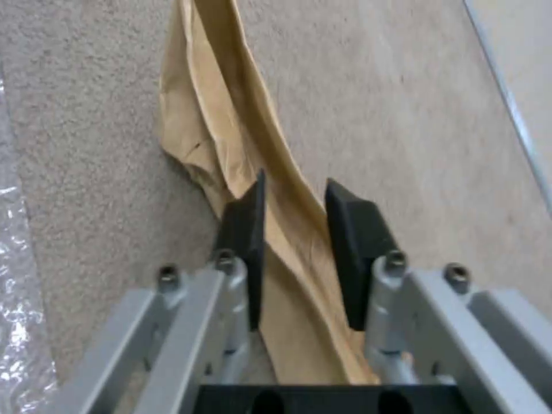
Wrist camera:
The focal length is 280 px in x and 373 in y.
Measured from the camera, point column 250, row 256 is 89 mm away.
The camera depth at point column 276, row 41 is 231 mm.
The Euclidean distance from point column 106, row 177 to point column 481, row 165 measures 426 mm.
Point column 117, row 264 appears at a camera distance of 152 mm.
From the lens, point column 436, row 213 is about 287 mm away.
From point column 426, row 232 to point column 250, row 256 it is 236 mm.
